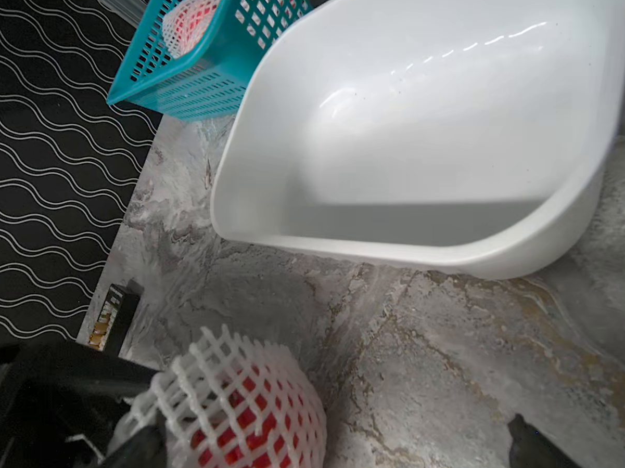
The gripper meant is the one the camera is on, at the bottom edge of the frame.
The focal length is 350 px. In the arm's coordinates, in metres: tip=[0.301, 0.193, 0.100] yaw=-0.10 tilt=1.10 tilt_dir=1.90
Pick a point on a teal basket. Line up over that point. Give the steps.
Teal basket: pixel (194, 87)
Going straight down, the gripper lands at: (469, 447)
Gap right in the image ≈ -0.204 m
Gap up in the image ≈ 0.297 m
Image right, in the arm's axes = (cos(yaw), sin(yaw)) = (cos(-0.10), sin(-0.10)) = (0.995, -0.100)
Image up, in the arm's axes = (-sin(yaw), cos(yaw)) = (0.100, 0.995)
Move = gap right × image right + gap up × image up = -0.204 × (0.995, -0.100) + 0.297 × (0.100, 0.995) = (-0.173, 0.316) m
Target = tip + move = (0.301, 0.193) + (-0.173, 0.316) = (0.128, 0.509) m
Length of the move = √((-0.173)² + 0.316²) = 0.360 m
Lined up already (within 0.02 m)? 0.360 ≥ 0.02, so no
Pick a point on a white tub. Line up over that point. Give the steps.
White tub: pixel (420, 141)
Going straight down, the gripper lands at: (469, 447)
Gap right in the image ≈ -0.004 m
Gap up in the image ≈ 0.167 m
Image right, in the arm's axes = (cos(yaw), sin(yaw)) = (cos(-0.10), sin(-0.10)) = (0.995, -0.100)
Image up, in the arm's axes = (-sin(yaw), cos(yaw)) = (0.100, 0.995)
Move = gap right × image right + gap up × image up = -0.004 × (0.995, -0.100) + 0.167 × (0.100, 0.995) = (0.013, 0.167) m
Target = tip + move = (0.301, 0.193) + (0.013, 0.167) = (0.314, 0.360) m
Length of the move = √(0.013² + 0.167²) = 0.168 m
Lined up already (within 0.02 m)? 0.168 ≥ 0.02, so no
